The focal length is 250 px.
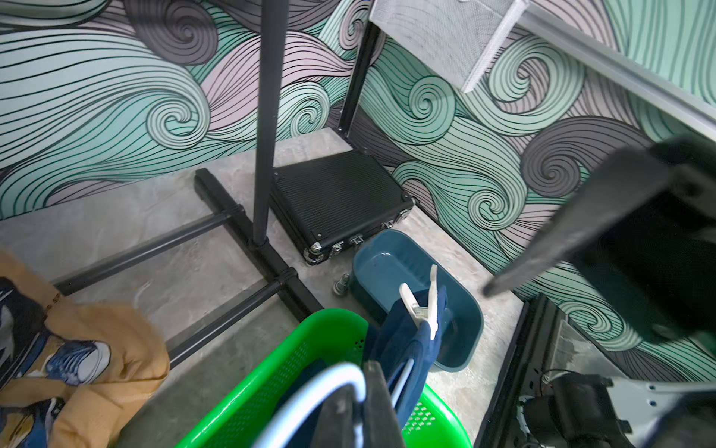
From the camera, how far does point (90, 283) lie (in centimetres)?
35.4

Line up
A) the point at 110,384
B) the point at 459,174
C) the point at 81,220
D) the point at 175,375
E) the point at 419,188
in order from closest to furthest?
the point at 110,384 < the point at 175,375 < the point at 81,220 < the point at 459,174 < the point at 419,188

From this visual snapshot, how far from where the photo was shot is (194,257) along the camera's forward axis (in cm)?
42.5

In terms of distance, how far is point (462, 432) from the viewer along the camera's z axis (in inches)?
11.93

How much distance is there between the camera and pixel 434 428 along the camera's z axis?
323 millimetres

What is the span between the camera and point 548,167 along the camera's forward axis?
0.535 metres

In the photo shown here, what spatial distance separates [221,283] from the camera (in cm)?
41.5

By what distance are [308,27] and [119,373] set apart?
0.641 metres

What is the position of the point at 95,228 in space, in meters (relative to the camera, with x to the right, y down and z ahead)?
(-0.414, -0.001, 0.401)

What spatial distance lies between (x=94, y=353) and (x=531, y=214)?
31.76 inches

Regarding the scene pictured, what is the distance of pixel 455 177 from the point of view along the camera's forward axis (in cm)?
67.3

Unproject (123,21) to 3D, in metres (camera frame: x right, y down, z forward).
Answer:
(-0.319, -0.270, 0.349)

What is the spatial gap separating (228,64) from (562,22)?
59.7cm

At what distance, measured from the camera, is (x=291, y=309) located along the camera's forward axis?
416 mm

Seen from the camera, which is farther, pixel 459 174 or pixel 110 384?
pixel 459 174

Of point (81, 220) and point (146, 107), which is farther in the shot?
point (146, 107)

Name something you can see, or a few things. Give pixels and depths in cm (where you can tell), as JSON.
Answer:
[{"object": "white clothespin", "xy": [418, 311]}, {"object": "black case", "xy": [336, 194], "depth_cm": 52.5}]

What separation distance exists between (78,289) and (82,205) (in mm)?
152
